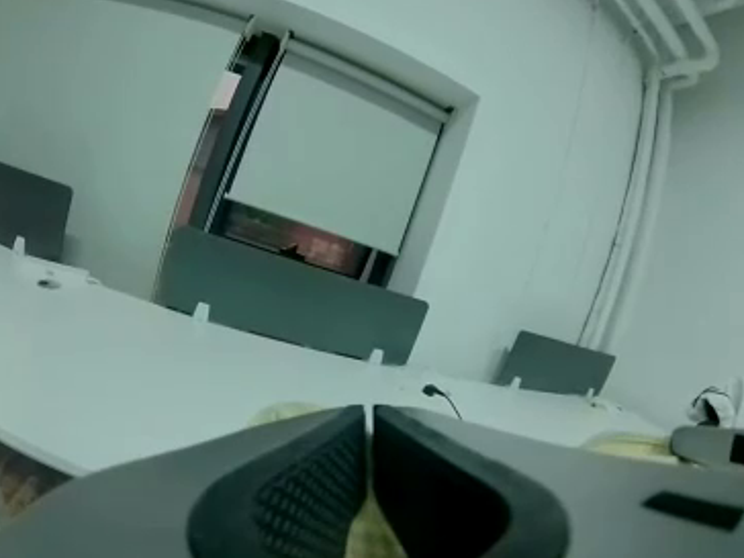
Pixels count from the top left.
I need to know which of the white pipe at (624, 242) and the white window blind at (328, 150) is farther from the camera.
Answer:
the white pipe
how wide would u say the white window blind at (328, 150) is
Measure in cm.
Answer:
about 65.8 cm
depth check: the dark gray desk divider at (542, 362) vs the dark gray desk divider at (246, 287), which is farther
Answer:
the dark gray desk divider at (542, 362)
